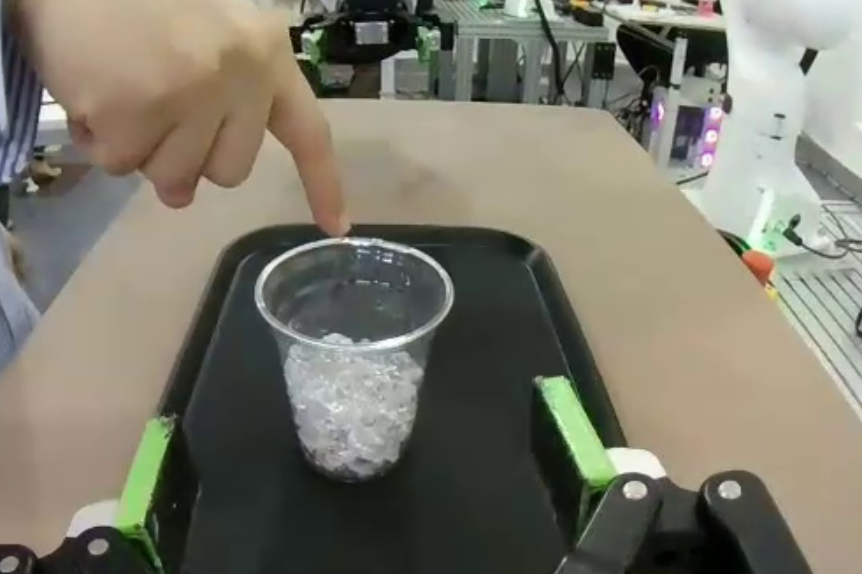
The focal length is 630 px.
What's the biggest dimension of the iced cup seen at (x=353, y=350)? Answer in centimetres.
11.9 cm
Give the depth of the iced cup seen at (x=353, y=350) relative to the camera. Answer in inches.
10.5 in
